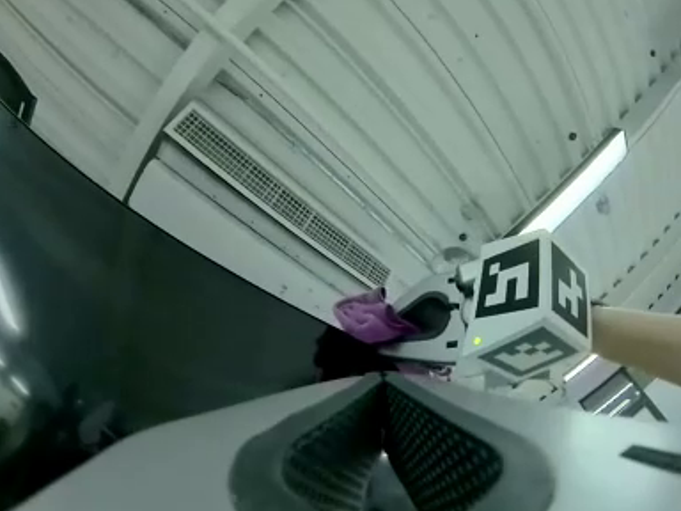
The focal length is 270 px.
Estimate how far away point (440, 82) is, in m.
1.217
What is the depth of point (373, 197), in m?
1.463
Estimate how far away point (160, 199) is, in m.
0.912
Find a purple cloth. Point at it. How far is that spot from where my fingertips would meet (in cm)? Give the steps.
Where the fingertips would meet: pixel (393, 364), depth ≈ 11.0 cm
Purple cloth: pixel (366, 316), depth ≈ 24.9 cm
Ahead = object depth − fingertip depth = 24.9 − 11.0 = 13.9 cm
Right of the fingertips ≈ -1.6 cm
Down from the fingertips ≈ 1.9 cm
Distance = √(ahead² + right² + down²) = √(13.9² + (-1.6)² + 1.9²) = 14.1 cm
